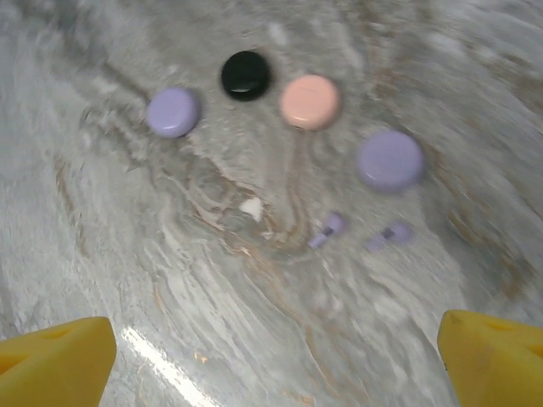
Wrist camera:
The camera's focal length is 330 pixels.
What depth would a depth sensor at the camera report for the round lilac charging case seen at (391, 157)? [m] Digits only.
0.249

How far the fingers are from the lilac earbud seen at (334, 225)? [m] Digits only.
0.175

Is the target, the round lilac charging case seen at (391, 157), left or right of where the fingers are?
right

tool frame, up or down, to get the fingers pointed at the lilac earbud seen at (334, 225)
down

